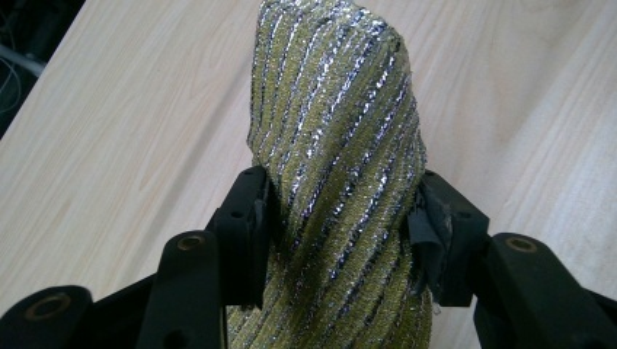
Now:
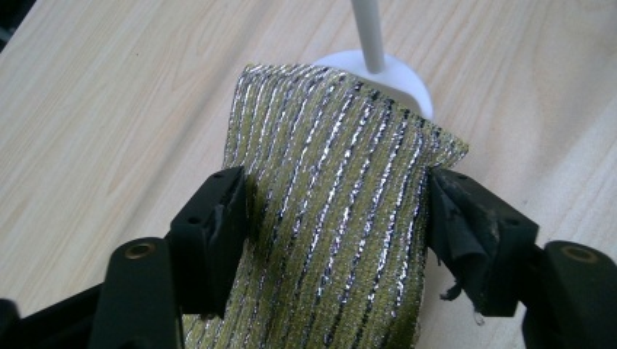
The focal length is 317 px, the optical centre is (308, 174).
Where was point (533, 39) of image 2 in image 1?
[489, 38]
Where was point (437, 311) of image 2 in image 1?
hidden
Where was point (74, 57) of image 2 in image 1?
[104, 76]
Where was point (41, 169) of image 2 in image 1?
[81, 172]
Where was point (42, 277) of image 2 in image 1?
[88, 262]
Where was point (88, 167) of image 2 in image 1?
[121, 168]
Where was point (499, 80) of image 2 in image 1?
[463, 73]
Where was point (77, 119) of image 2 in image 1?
[110, 129]
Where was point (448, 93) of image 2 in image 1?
[421, 87]
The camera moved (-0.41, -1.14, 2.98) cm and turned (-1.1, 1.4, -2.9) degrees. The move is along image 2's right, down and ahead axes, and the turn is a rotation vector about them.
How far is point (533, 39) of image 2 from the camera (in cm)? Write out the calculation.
In image 1: (489, 38)
Lens distortion: small
Without the rotation = (489, 38) rotated by (1.1, -1.4, 2.9) degrees = (487, 42)
Parallax in x = 487 − 533 = -46 px
Pixels from centre = 487 − 308 = 179 px
Depth = (focal length × move right − pixels from centre × move ahead) / parallax = (317 × (-0.41) − 179 × 2.98) / (-46) = (-129.97 − 533.42) / (-46) = -663.39 / (-46) = 14.4 cm
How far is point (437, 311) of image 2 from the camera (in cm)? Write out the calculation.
In image 1: hidden, so can't triangulate
Estimated depth ≈ 12.7 cm
